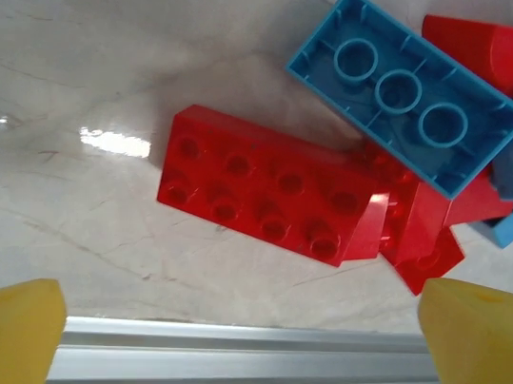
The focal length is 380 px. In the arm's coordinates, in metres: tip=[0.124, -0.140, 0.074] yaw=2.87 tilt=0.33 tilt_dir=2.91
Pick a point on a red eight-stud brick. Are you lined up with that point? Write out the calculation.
Red eight-stud brick: at (267, 186)
Spot straight below the gripper: (209, 229)
Error right in the image ≈ 0.018 m
Error up in the image ≈ 0.014 m
Image right, in the arm's axes = (cos(yaw), sin(yaw)) = (cos(2.87), sin(2.87)) = (-0.963, 0.268)
Image up, in the arm's axes = (-sin(yaw), cos(yaw)) = (-0.268, -0.963)
Move = error right × image right + error up × image up = 0.018 × (-0.963, 0.268) + 0.014 × (-0.268, -0.963) = (-0.021, -0.009) m
Goal = tip + move = (0.124, -0.140) + (-0.021, -0.009) = (0.103, -0.149) m
Distance to move = √((-0.021)² + (-0.009)²) = 0.023 m
Lined up (within 0.02 m)? 0.023 ≥ 0.02, so no
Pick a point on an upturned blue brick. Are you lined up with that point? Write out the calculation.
Upturned blue brick: at (405, 104)
Spot straight below the gripper: (209, 229)
Error right in the image ≈ 0.060 m
Error up in the image ≈ 0.037 m
Image right, in the arm's axes = (cos(yaw), sin(yaw)) = (cos(2.87), sin(2.87)) = (-0.963, 0.268)
Image up, in the arm's axes = (-sin(yaw), cos(yaw)) = (-0.268, -0.963)
Move = error right × image right + error up × image up = 0.060 × (-0.963, 0.268) + 0.037 × (-0.268, -0.963) = (-0.068, -0.020) m
Goal = tip + move = (0.124, -0.140) + (-0.068, -0.020) = (0.056, -0.160) m
Distance to move = √((-0.068)² + (-0.020)²) = 0.071 m
Lined up (within 0.02 m)? 0.071 ≥ 0.02, so no
